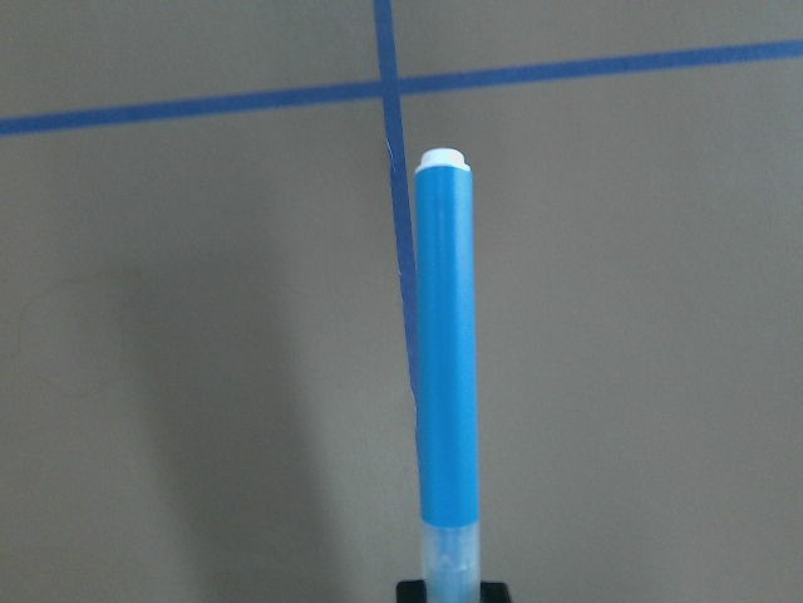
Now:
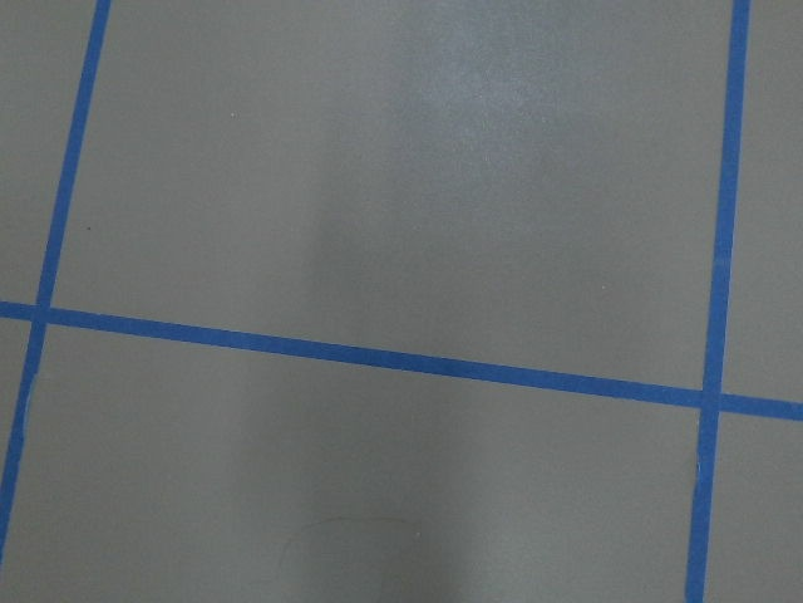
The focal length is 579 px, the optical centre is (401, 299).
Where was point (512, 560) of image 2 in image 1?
[239, 281]
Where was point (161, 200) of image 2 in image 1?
out of view
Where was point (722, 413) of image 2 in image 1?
[402, 97]
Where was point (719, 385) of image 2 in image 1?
[395, 69]
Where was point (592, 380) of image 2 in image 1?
[275, 92]
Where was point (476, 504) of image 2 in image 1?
[192, 239]
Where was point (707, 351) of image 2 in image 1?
[377, 39]
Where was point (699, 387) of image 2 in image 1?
[377, 77]
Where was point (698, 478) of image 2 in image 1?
[391, 163]
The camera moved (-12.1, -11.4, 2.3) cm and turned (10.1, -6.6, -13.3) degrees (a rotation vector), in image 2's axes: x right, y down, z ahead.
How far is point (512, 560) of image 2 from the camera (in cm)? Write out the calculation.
Same point in image 1: (239, 281)
Lens distortion: small
Corrected for the turn = (239, 281) rotated by (-10.1, 6.6, 13.3) degrees = (305, 353)
Disparity in x = 305 - 512 = -207 px
Pixels from centre = 305 - 401 = -96 px
Depth = (focal length * move right - pixels from centre * move ahead) / disparity = (579 * (-12.1) - (-96) * 2.3) / (-207) = (-7005.9 - (-220.8)) / (-207) = -6785.1 / (-207) = 32.8 cm
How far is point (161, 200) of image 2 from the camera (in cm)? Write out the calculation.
Same point in image 1: out of view, so can't triangulate
Depth by eye ≈ 36.4 cm
